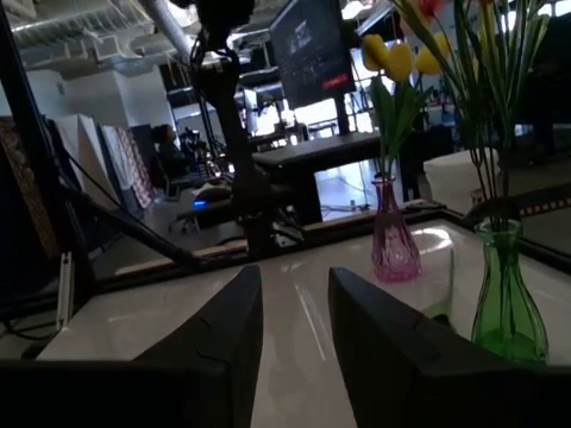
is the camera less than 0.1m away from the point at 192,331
Yes.
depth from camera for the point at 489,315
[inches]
14.1in.
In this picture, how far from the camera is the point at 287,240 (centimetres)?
78.0cm.
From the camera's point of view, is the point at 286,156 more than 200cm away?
No.
